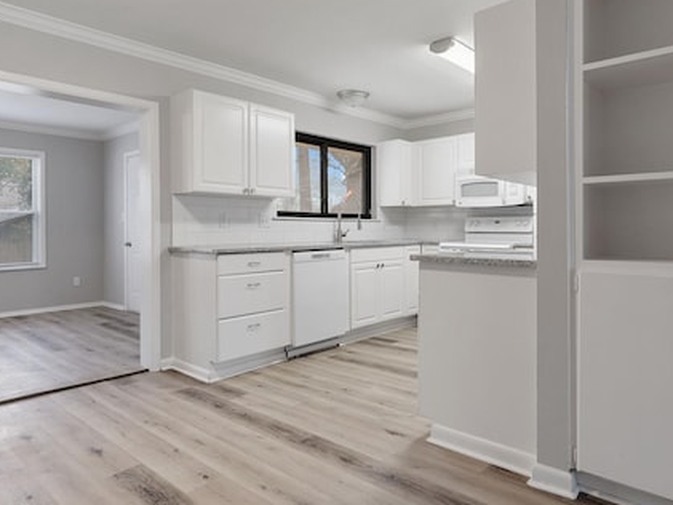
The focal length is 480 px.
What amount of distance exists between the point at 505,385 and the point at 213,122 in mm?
2773

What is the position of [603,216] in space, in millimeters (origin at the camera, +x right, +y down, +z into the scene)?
(1140, -154, 1984)

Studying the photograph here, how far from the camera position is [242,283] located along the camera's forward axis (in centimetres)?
348

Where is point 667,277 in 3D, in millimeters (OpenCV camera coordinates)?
(1136, 84, 1588)

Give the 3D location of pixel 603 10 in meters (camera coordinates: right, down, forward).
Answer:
(1.13, -1.02, 1.95)

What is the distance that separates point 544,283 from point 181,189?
2771mm

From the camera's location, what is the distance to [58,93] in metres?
3.18

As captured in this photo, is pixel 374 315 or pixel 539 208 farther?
pixel 374 315

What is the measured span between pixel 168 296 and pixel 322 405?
5.16 feet

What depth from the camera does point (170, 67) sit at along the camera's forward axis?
3.73 metres

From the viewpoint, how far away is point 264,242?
4447mm

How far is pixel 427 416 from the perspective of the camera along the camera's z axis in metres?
2.32

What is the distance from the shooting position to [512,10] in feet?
6.79

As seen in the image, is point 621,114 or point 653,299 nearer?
point 653,299

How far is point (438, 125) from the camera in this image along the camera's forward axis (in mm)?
5691

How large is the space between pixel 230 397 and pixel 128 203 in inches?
167

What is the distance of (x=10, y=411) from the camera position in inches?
115

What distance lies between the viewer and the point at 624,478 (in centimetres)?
170

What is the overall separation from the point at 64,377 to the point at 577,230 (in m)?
3.49

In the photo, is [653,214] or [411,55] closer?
[653,214]

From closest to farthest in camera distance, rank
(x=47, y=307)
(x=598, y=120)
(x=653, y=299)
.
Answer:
(x=653, y=299)
(x=598, y=120)
(x=47, y=307)

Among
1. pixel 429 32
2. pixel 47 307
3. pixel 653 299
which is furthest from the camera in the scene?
pixel 47 307

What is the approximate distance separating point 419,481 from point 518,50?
1.89 m
